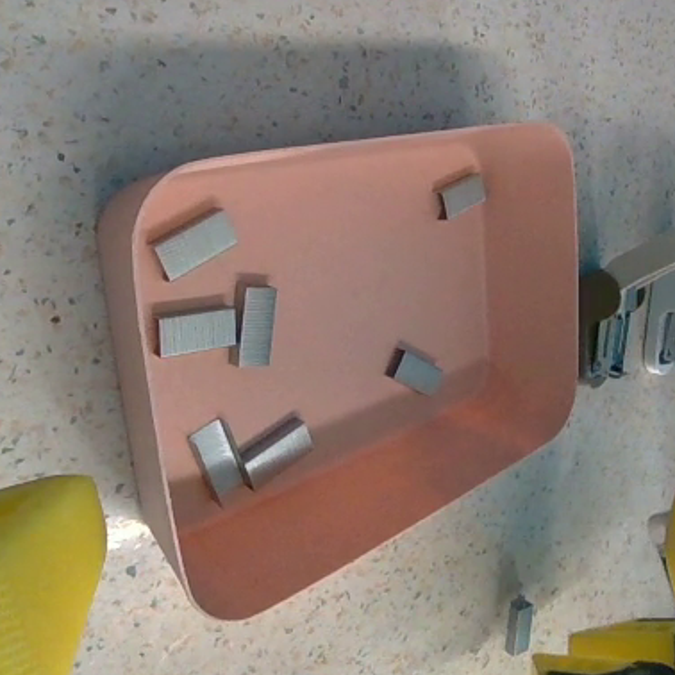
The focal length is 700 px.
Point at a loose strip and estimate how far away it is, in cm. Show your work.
Location: (520, 622)
Opposite edges: (516, 654), (522, 597)
Apparent size = √((522 - 516)² + (654 - 597)²) = 57 px
Actual size ≈ 2.9 cm
Distance from the camera = focal length × actual size / apparent size = 700 × 2.9 / 57 = 35.6 cm
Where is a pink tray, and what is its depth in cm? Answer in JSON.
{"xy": [516, 156], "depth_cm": 28.6}
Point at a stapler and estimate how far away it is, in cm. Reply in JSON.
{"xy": [659, 309], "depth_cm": 41.1}
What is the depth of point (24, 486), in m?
0.085
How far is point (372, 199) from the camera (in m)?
0.262
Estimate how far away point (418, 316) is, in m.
0.287
